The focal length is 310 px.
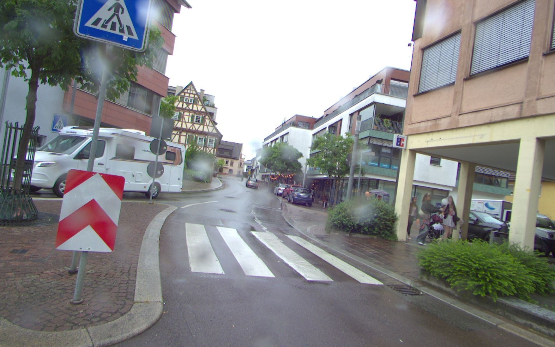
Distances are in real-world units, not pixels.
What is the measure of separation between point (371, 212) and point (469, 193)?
3982mm

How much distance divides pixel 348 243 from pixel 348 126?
23.5 m

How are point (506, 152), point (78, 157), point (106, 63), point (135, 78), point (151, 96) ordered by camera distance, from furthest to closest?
point (151, 96)
point (78, 157)
point (506, 152)
point (135, 78)
point (106, 63)

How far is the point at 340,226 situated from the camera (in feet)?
35.2

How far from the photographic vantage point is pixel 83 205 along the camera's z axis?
8.97 m

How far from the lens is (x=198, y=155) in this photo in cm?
4391

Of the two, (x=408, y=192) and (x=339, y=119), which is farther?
(x=339, y=119)

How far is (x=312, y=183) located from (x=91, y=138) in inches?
1717

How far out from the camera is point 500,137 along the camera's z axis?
7.66m

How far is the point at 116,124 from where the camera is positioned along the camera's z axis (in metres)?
18.2

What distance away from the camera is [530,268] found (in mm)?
5716

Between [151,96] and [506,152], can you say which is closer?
[506,152]

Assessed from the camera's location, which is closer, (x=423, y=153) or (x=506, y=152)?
(x=506, y=152)

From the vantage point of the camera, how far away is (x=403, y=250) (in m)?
8.95

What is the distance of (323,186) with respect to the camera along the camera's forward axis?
4260cm

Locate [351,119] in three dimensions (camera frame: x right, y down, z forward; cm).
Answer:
(748, -525, 3176)

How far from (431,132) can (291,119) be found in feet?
149

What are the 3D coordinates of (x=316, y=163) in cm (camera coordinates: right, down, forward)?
(314, -77, 2502)

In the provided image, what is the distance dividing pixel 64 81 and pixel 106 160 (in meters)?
4.71

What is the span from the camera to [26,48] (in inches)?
202

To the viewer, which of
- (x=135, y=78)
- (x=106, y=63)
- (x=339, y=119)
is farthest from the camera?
(x=339, y=119)

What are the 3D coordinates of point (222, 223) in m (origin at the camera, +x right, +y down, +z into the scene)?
(-1.70, 1.51, 9.66)

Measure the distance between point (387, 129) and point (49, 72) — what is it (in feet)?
91.8
